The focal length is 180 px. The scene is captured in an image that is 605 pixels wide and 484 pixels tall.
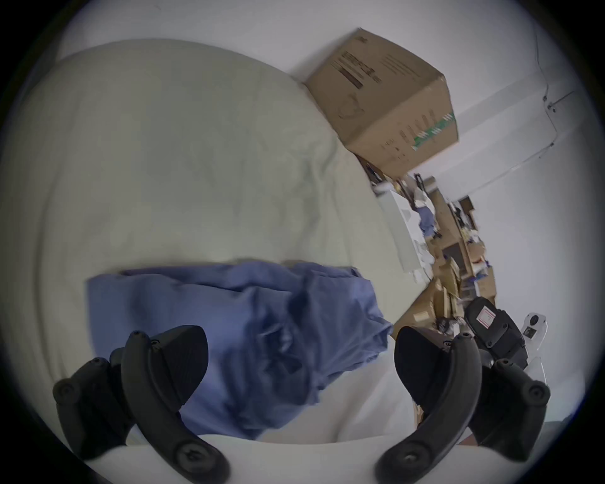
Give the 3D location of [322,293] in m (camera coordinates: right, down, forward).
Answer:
(0.026, 0.065, 0.225)

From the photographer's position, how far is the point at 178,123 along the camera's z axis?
0.208 metres

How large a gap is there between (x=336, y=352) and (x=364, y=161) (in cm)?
73.7

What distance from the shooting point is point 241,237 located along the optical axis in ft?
0.731

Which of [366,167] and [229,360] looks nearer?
[229,360]

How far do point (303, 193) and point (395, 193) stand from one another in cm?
42.0

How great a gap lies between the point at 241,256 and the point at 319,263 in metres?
0.132

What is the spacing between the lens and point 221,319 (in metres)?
0.156

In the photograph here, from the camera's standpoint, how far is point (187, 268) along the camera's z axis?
6.31 inches

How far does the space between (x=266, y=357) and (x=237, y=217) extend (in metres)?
0.179

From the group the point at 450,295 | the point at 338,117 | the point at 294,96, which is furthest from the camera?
the point at 450,295

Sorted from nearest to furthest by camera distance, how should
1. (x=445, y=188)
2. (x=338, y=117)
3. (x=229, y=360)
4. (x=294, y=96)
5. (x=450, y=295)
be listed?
(x=229, y=360), (x=294, y=96), (x=338, y=117), (x=450, y=295), (x=445, y=188)

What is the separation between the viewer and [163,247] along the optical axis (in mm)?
156

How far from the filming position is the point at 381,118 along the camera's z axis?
1.640ft

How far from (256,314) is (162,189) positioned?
0.190 meters

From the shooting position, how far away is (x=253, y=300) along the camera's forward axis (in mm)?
185

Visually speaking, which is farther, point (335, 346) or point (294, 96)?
point (294, 96)

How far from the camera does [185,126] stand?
21.6 cm

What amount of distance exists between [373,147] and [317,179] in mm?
450

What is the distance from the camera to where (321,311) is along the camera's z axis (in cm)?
21.0

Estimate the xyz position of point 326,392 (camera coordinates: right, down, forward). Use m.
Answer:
(0.036, 0.225, 0.206)

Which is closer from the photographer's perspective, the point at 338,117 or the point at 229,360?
the point at 229,360

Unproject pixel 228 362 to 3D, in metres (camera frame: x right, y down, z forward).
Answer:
(-0.078, 0.125, 0.150)
